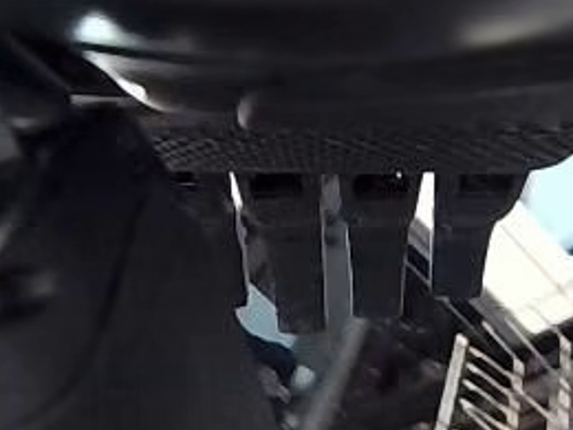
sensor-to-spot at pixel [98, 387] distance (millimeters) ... 55
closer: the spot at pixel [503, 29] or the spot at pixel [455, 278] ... spot at pixel [503, 29]
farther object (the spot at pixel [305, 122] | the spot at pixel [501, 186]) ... spot at pixel [501, 186]
